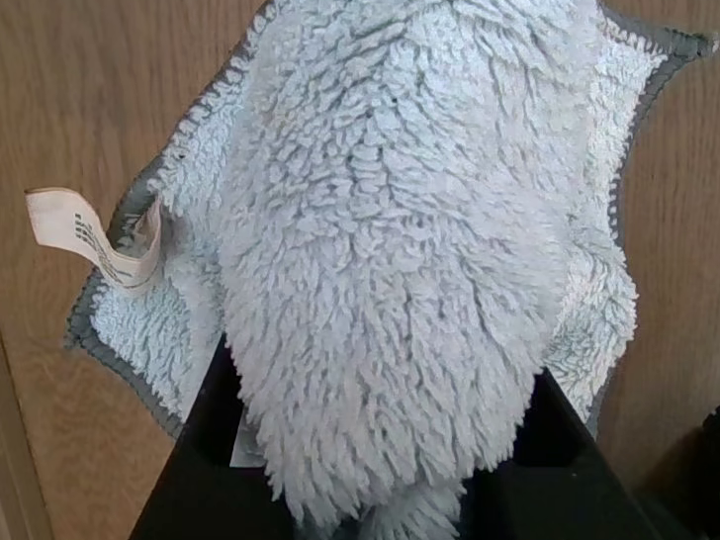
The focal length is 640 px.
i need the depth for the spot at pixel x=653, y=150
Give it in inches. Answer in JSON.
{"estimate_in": 18.7}
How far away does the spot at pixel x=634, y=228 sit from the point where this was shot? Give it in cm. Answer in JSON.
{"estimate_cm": 49.1}
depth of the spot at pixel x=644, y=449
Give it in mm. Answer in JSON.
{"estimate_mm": 565}
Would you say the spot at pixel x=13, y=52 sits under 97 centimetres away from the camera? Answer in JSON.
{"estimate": true}
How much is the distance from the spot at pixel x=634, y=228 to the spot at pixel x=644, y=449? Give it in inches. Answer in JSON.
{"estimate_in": 8.0}
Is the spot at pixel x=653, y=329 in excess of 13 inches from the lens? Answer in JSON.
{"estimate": true}
